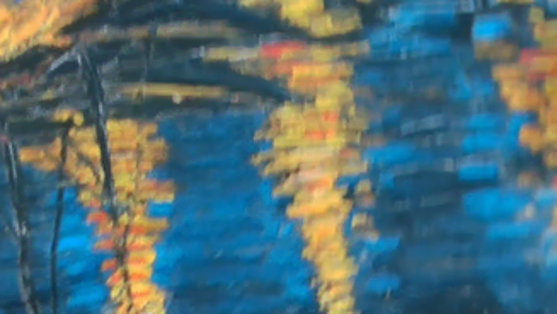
Q: From the camera, how far is pixel (329, 16)?
A: 43.4 centimeters.
Q: Report the depth value at pixel (351, 14).
A: Roughly 43.4 centimeters.
Q: Depth to pixel (474, 33), please.
A: Depth: 43.0 centimeters.
Q: How far does the camera sit from pixel (409, 219)?
A: I'd estimate 42.8 centimeters.
Q: What distance separates pixel (104, 260) from pixel (329, 16)?
A: Roughly 18.5 centimeters in a straight line.
Q: Let me know the depth of pixel (135, 246).
A: I'd estimate 43.4 centimeters.
Q: Depth estimate for pixel (104, 260), please.
A: The camera is 43.5 centimeters from pixel (104, 260).
